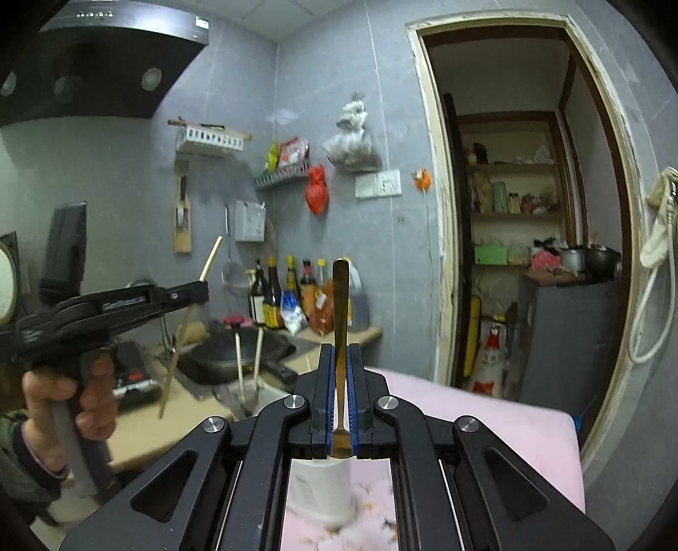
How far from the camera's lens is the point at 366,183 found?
34.40 inches

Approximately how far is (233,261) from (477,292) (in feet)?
5.792

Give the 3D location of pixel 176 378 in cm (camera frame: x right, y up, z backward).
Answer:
(-40.3, -24.1, -53.6)

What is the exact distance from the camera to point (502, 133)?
1527mm

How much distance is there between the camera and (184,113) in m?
0.733

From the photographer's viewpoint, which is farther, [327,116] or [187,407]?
[327,116]

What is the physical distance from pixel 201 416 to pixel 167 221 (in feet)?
2.242

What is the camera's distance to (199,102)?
774mm

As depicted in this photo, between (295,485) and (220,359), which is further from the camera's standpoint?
(220,359)

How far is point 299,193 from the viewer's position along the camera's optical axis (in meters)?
1.063

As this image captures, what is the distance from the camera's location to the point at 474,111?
59.98 inches

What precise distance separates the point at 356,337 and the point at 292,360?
0.809 ft

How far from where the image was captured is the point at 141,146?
629 mm

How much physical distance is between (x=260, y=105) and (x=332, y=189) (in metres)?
0.633

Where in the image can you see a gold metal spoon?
(340, 297)

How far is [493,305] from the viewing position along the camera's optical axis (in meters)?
1.742

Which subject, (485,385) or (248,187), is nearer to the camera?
(248,187)

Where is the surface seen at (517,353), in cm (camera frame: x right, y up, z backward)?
(102.8, -40.0, -117.7)
